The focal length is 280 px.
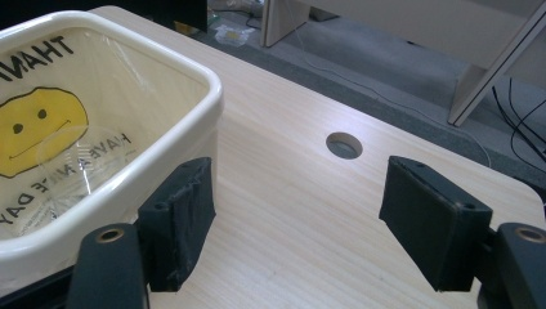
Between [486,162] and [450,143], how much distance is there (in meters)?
0.172

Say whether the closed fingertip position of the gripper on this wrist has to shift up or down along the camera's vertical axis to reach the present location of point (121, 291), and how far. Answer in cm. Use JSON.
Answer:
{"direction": "down", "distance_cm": 1.7}

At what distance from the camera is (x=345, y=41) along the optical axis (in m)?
1.893

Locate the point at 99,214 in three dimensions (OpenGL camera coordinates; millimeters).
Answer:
(-77, -27, -124)

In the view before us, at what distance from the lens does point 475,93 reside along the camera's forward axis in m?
1.344

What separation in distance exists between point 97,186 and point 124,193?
180 millimetres

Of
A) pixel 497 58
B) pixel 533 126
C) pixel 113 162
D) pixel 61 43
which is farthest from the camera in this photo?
pixel 533 126

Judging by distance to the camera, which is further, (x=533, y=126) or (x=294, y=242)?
(x=533, y=126)

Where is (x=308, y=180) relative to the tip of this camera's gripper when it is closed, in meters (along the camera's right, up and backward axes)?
(0.033, -0.024, -0.214)

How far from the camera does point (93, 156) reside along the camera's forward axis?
0.928 feet

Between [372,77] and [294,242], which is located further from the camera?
[372,77]

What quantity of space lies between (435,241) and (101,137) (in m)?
0.304

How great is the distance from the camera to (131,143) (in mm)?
301

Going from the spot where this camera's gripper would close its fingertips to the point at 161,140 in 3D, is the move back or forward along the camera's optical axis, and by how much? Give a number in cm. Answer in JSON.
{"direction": "forward", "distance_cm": 3.5}

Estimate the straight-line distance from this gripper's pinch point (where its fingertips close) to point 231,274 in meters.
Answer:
0.176

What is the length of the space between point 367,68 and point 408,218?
1.793m

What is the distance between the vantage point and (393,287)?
0.259m

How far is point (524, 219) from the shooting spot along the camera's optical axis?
32.9 cm

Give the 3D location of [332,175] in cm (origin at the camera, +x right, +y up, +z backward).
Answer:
(7.2, -2.6, -33.6)

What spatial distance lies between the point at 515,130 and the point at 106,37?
1.898 m

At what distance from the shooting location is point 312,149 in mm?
359

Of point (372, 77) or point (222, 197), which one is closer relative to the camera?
point (222, 197)

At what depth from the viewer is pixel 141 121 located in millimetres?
278

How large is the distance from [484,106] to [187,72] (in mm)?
1907

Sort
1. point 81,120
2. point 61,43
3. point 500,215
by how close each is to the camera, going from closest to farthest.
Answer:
point 61,43
point 81,120
point 500,215

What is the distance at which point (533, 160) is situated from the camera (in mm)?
1345

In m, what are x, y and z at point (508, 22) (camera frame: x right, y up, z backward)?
(0.953, 0.534, -1.127)
